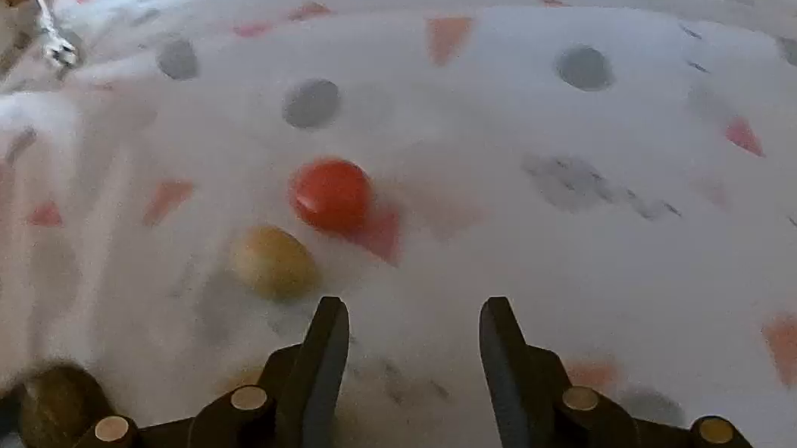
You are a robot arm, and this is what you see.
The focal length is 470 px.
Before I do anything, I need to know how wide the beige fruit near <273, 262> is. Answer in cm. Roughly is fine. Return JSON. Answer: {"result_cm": 3}
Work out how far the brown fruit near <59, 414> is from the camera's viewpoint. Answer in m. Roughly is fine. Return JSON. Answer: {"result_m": 0.11}
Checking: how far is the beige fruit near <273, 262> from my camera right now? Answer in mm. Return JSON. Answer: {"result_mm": 156}
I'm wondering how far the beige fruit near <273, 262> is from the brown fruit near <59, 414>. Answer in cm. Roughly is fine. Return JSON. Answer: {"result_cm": 10}
